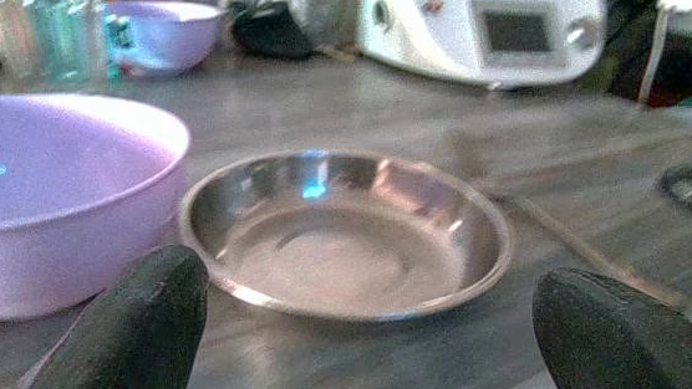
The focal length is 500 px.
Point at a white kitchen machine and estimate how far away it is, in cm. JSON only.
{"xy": [498, 18], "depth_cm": 58.6}
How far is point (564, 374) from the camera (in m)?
0.089
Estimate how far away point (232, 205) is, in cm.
26.5
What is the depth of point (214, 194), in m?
0.259
